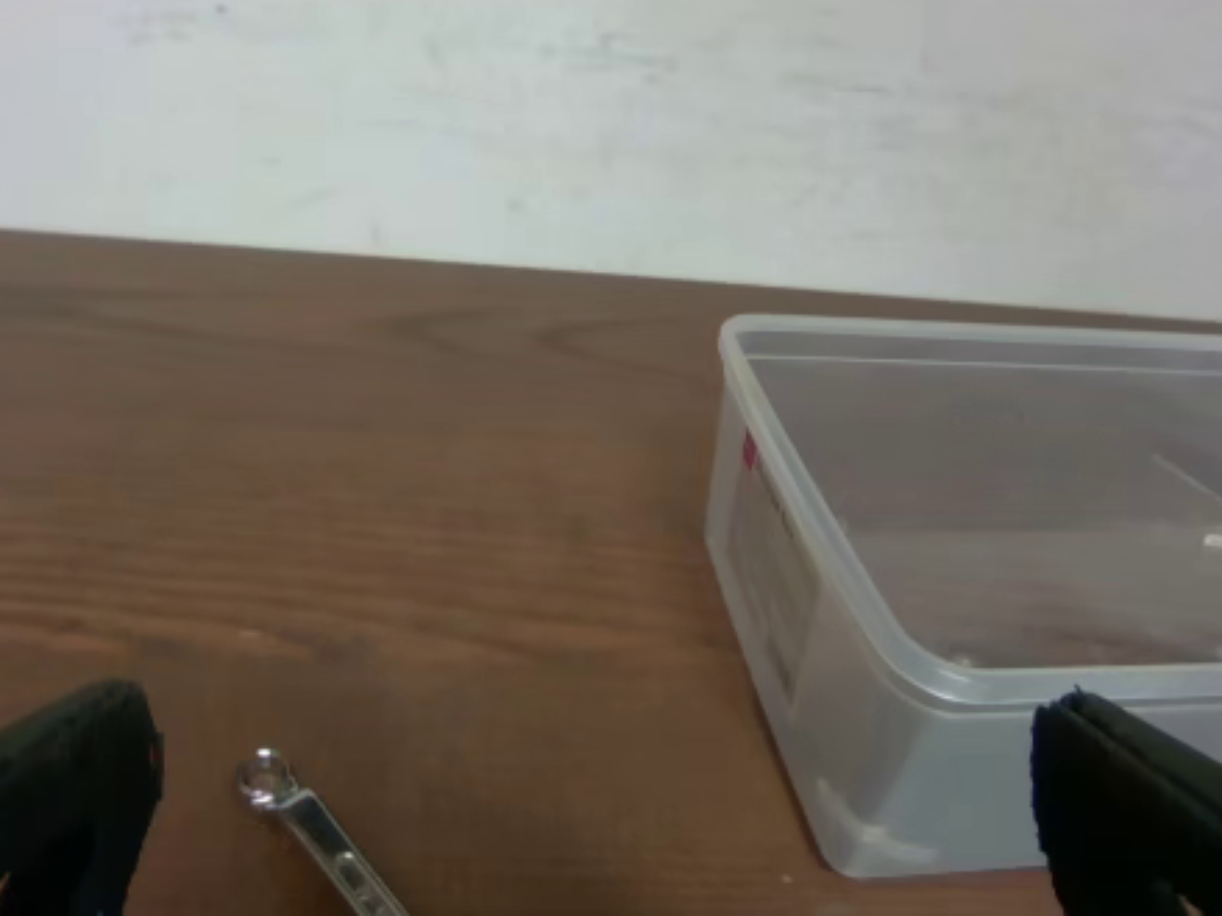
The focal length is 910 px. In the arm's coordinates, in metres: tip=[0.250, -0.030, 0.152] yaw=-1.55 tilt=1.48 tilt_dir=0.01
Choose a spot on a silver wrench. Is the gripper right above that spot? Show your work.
Silver wrench: at (279, 800)
Where the gripper would land: below the image
Offset right in the image ≈ -0.072 m
Offset up in the image ≈ 0.101 m
Image right, in the arm's axes = (cos(yaw), sin(yaw)) = (cos(-1.55), sin(-1.55)) = (0.021, -1.000)
Image up, in the arm's axes = (-sin(yaw), cos(yaw)) = (1.000, 0.021)
Move = offset right × image right + offset up × image up = -0.072 × (0.021, -1.000) + 0.101 × (1.000, 0.021) = (0.099, 0.074) m
New position = tip + move = (0.250, -0.030) + (0.099, 0.074) = (0.349, 0.044) m
Length of the move = √(0.099² + 0.074²) = 0.124 m
Lined up (within 0.02 m)? 0.124 ≥ 0.02, so no
